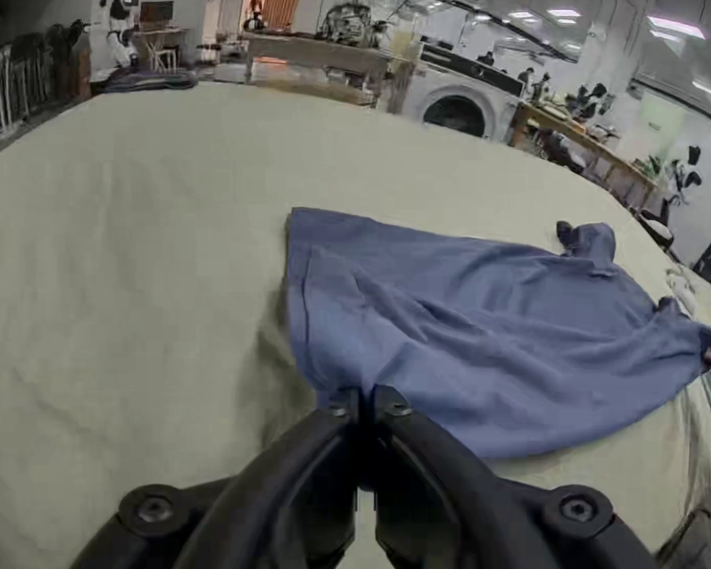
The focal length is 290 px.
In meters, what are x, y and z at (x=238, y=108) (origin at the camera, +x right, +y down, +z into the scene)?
(-0.283, -0.412, 0.582)

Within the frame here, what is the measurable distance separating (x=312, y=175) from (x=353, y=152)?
15.0 cm

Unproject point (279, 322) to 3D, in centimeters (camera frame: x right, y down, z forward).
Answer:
(-6.3, 3.2, 23.9)

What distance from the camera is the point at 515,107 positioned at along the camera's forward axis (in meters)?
1.214

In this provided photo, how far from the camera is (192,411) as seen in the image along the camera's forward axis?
6.86 inches

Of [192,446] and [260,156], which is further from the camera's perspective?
[260,156]

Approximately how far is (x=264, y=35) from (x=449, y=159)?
1.159m

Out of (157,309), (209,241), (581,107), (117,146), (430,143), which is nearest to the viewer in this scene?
(157,309)

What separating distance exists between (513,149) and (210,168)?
1.067 metres

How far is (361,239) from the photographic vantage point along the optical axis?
12.51 inches

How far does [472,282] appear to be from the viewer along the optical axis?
0.303 m

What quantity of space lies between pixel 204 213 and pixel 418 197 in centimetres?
32.0

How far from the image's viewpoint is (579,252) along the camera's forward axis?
0.421 metres

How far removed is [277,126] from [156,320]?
0.488 meters

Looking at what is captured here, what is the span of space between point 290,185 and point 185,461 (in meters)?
0.346

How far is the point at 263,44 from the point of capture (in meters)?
1.081

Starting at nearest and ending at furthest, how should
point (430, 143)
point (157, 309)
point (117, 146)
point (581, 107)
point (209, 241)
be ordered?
point (157, 309)
point (209, 241)
point (117, 146)
point (430, 143)
point (581, 107)

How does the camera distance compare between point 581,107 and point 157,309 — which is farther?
point 581,107

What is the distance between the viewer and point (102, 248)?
9.06 inches

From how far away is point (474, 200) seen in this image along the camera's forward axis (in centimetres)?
50.2

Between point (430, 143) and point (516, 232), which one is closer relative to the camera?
point (516, 232)

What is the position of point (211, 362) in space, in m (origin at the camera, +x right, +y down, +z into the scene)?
(-0.108, 0.060, 0.201)

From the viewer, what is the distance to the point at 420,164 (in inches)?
22.20
